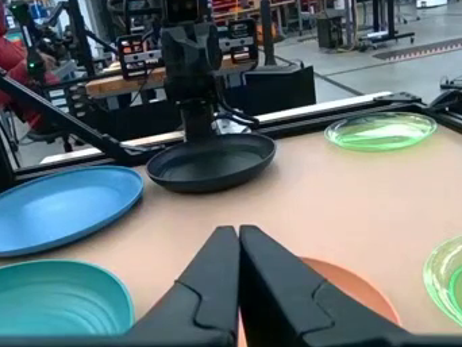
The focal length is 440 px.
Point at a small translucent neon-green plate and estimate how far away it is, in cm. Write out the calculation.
Location: (378, 132)
Edge pixels: (326, 131), (434, 131)
Span in pixels = 434 - 326 = 108 px
Actual span ~ 15.2 cm
Distance from the camera = focal length * actual span / span in pixels = 440 * 15.2 / 108 = 61.9 cm
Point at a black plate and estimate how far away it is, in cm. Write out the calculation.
Location: (204, 166)
Edge pixels: (150, 177), (274, 150)
Span in pixels = sqrt((274 - 150)**2 + (177 - 150)**2) = 127 px
Actual span ~ 18.4 cm
Distance from the camera = focal length * actual span / span in pixels = 440 * 18.4 / 127 = 63.7 cm
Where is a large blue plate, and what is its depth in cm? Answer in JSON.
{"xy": [54, 209], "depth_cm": 63.1}
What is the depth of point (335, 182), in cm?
54.8
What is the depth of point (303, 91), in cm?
254.4
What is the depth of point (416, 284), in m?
0.353
